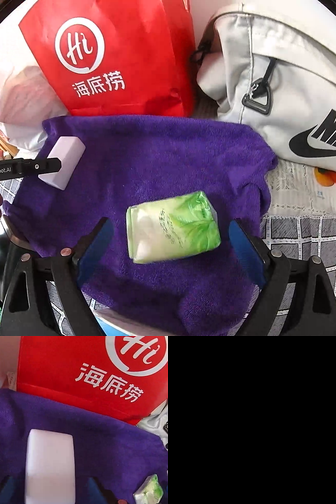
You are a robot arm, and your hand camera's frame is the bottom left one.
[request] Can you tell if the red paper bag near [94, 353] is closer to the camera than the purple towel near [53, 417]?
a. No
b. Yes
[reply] b
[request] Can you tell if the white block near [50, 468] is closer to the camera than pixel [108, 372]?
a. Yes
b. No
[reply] a
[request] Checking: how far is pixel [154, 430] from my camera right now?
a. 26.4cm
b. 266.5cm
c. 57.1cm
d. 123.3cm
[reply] a
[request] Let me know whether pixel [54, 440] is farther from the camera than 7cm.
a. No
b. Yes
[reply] b
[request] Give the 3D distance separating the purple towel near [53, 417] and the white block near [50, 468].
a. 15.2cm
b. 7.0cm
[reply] b
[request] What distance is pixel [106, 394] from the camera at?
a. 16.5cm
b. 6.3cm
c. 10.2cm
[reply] a
